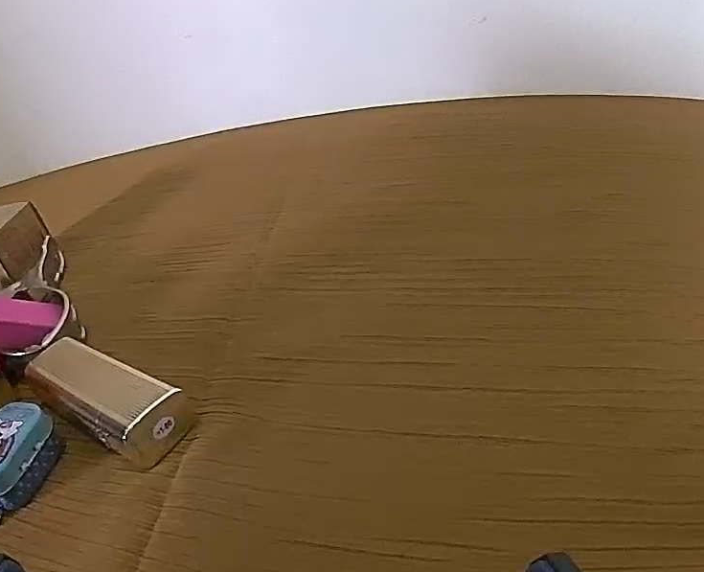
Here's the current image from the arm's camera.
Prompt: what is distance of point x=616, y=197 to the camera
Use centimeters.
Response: 28.4 cm

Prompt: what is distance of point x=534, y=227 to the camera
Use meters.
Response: 0.275 m

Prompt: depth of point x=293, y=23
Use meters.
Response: 0.412 m

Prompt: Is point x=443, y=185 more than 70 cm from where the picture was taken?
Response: no

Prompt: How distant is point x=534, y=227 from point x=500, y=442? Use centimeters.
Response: 12.8 cm

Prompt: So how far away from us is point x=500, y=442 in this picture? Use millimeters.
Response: 182 mm

